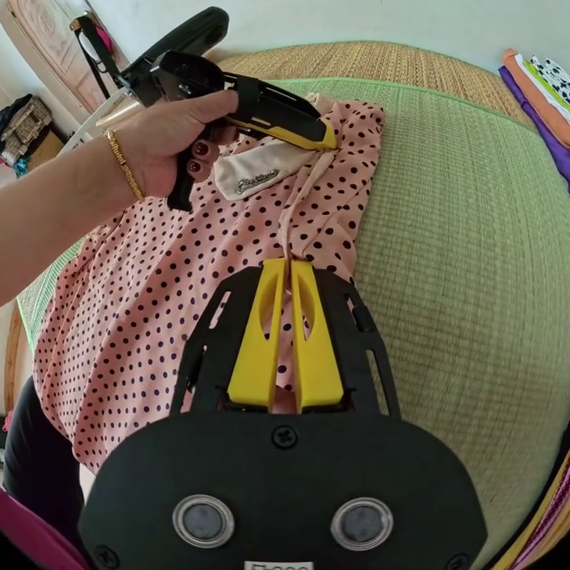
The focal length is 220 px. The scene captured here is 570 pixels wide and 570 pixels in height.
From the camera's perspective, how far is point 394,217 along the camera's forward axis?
0.189 meters

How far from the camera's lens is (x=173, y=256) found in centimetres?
23.1

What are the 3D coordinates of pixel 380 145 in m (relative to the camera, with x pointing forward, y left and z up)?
(0.219, -0.118, 0.169)

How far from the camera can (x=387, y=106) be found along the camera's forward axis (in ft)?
0.777

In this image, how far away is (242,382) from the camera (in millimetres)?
65

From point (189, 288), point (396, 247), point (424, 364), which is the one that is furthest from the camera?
point (189, 288)

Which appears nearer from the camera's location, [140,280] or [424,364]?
[424,364]

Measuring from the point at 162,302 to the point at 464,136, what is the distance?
445 millimetres

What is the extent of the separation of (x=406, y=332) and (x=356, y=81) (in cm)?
40.9

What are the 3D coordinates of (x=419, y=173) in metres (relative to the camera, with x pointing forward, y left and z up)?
(0.196, -0.150, 0.121)

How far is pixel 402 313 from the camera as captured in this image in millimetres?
162

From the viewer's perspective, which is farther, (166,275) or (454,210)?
(166,275)

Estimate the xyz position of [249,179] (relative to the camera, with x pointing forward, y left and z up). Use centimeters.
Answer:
(24.1, 4.3, 12.5)

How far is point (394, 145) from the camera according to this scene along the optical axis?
0.215m

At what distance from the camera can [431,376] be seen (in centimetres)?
14.0

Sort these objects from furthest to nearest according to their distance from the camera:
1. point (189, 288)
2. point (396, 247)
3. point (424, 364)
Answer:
point (189, 288) → point (396, 247) → point (424, 364)

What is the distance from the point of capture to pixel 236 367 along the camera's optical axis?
0.226 feet

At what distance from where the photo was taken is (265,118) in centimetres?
14.7

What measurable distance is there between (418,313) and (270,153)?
0.780 ft

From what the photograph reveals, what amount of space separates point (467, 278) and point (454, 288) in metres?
0.017

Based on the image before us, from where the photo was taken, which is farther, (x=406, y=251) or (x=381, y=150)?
(x=381, y=150)

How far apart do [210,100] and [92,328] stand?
12.46 inches

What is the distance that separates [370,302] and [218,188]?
22.0cm
